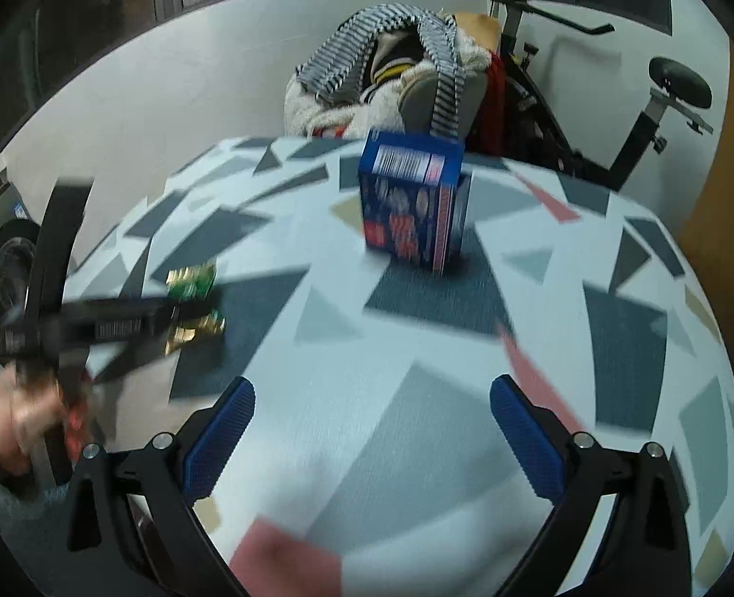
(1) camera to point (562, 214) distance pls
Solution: 0.294 m
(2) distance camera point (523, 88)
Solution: 0.709 m
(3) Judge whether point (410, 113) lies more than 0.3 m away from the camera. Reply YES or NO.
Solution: YES
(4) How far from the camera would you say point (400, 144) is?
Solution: 0.192 m
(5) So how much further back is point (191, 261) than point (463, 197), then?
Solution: 0.084 m
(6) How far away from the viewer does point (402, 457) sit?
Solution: 0.150 m
